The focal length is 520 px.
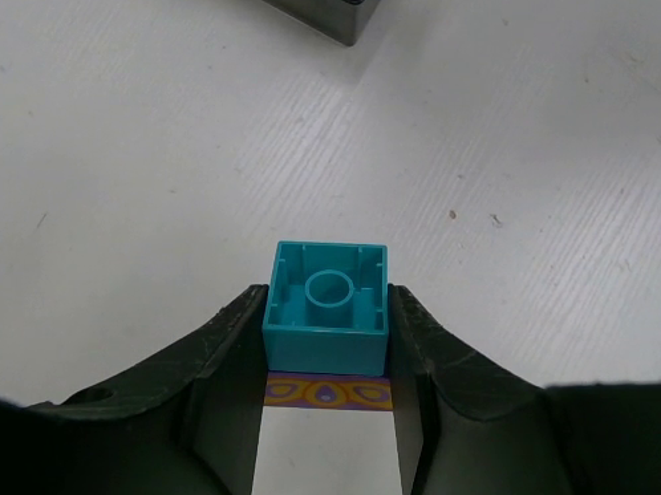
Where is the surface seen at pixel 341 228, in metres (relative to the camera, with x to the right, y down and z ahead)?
(0.007, -0.011, 0.319)

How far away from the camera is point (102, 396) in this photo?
7.5 centimetres

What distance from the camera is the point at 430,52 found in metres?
0.32

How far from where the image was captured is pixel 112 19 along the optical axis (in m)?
0.33

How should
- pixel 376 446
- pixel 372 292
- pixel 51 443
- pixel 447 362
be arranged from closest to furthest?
pixel 51 443, pixel 447 362, pixel 372 292, pixel 376 446

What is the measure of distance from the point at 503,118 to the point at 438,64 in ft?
0.18

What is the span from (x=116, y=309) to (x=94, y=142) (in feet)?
0.34

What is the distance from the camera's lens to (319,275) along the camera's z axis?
0.463 ft

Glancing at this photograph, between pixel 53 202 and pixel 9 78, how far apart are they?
3.26 inches

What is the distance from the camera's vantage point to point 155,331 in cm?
31.6

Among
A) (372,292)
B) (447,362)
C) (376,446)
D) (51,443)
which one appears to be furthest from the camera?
(376,446)

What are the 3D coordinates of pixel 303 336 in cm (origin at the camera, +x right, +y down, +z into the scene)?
(-0.7, 2.2, 13.0)

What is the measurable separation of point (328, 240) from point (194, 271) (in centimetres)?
8.3

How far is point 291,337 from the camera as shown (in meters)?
0.13

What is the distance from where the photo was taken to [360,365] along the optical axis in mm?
136

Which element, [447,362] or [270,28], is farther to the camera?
[270,28]

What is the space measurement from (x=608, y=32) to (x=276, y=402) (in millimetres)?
320

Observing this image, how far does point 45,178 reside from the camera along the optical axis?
1.052ft

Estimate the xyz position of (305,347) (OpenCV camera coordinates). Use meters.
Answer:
(-0.006, 0.025, 0.133)

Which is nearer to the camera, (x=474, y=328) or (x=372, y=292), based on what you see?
(x=372, y=292)

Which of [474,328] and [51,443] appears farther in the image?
[474,328]

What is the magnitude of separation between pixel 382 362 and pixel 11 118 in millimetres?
302

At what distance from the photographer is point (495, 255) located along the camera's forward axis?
12.53 inches
